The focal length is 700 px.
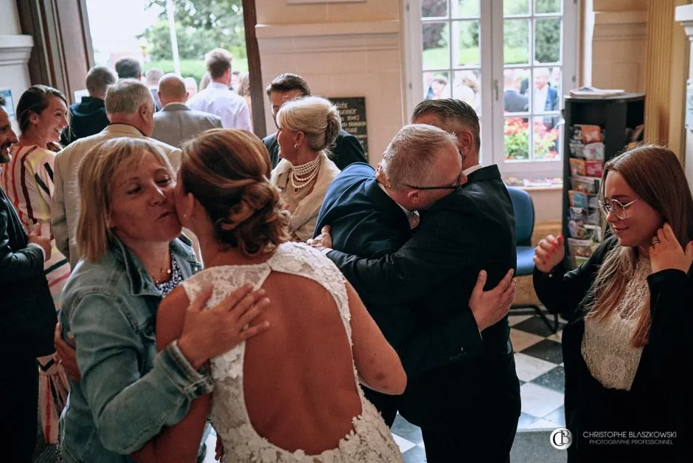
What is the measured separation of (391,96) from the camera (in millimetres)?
5504

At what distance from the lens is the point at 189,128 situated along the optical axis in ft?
16.4

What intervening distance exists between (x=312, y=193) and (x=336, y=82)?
264 centimetres

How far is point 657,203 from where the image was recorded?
2.12 meters

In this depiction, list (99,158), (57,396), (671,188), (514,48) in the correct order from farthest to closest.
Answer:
(514,48) → (57,396) → (671,188) → (99,158)

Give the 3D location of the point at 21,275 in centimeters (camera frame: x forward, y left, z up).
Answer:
(291, 135, -18)

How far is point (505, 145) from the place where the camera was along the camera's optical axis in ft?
19.8

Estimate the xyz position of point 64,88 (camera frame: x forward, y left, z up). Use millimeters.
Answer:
(6105, 2453, 1238)

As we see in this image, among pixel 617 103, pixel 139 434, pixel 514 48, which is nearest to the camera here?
pixel 139 434

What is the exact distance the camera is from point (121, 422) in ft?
4.63

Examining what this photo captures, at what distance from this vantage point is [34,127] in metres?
3.71

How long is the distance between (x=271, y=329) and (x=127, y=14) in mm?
8220

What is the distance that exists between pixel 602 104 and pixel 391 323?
3.45 m

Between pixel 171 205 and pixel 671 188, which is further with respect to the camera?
pixel 671 188

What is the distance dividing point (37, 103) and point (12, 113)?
6.08ft

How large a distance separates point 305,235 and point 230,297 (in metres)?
1.60

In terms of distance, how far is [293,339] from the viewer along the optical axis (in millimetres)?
1495

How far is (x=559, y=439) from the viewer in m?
3.17

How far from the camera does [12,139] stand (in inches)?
128

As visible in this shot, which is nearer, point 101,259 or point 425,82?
point 101,259

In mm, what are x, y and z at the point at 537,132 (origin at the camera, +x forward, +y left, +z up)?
(6039, -1640, 850)

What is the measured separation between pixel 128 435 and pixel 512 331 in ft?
13.8

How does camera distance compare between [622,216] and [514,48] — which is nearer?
[622,216]
